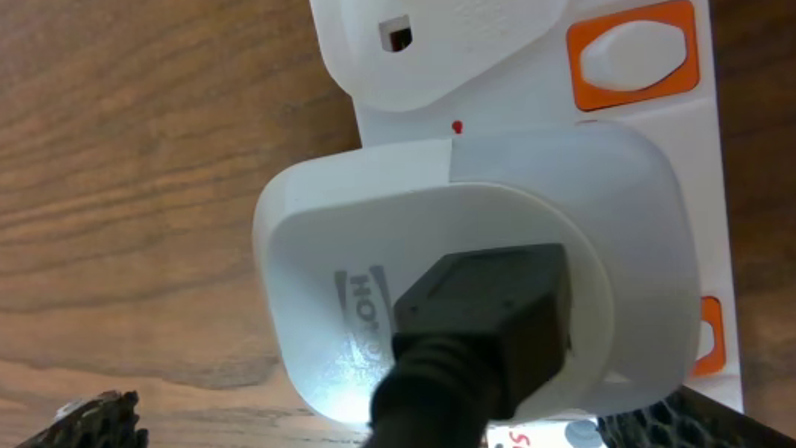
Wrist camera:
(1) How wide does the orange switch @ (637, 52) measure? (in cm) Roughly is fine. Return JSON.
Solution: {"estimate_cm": 2}
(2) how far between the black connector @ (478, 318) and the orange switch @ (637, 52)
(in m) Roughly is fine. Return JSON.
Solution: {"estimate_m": 0.07}
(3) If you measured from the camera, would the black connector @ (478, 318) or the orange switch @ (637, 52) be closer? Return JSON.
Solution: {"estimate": "black connector"}
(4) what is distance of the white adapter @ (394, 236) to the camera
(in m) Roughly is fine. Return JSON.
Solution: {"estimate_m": 0.07}
